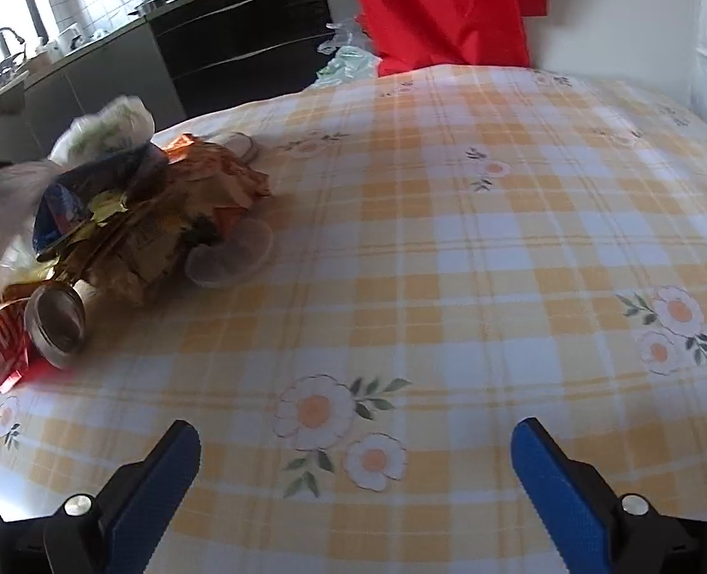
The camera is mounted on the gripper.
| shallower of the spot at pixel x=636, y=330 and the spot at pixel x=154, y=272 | The spot at pixel x=636, y=330. |
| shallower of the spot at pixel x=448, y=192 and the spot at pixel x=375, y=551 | The spot at pixel x=375, y=551. |
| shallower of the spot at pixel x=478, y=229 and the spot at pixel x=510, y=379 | The spot at pixel x=510, y=379. |
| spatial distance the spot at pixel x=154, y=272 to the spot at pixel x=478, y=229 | 210 millimetres. |
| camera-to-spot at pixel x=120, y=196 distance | 204 millimetres. |
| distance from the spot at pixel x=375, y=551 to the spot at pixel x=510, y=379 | 97 millimetres. |
